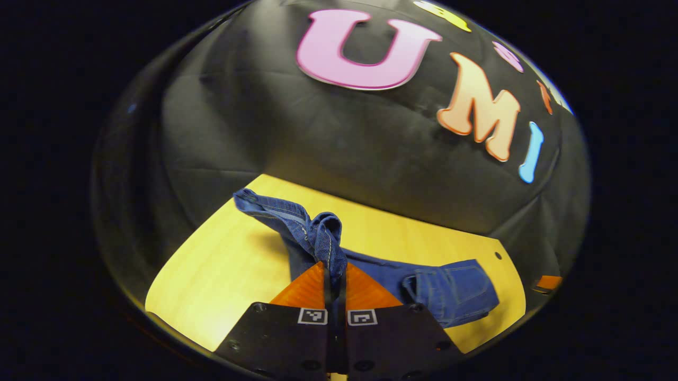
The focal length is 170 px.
**Question:** What's the z-distance of the surface at column 252, row 122 from the camera? (Unit: centimetres)
**Answer:** Close to 38.3 cm.

**Question:** Would you say the surface at column 369, row 155 or the surface at column 236, row 251 is farther from the camera?
**Answer:** It would be the surface at column 369, row 155.

**Question:** Tell me how far into the scene the surface at column 225, row 123 sits, measured from the camera. (Unit: centimetres)
**Answer:** Estimated at 37.4 cm.

**Question:** If you stretched a string from the surface at column 252, row 122 straight to the surface at column 460, row 164, how long would it be? (Unit: centimetres)
**Answer:** Straight line: 58.9 cm.

**Question:** Where along the depth axis is the surface at column 302, row 152, counting from the camera? (Unit: centimetres)
**Answer:** That's 43.2 cm.

**Question:** From where this photo was taken, how far away is the surface at column 460, row 164? (Unit: centimetres)
**Answer:** Somewhere near 38.2 cm.

**Question:** Would the surface at column 425, row 241 be more than 100 cm from the camera in this shot?
**Answer:** No

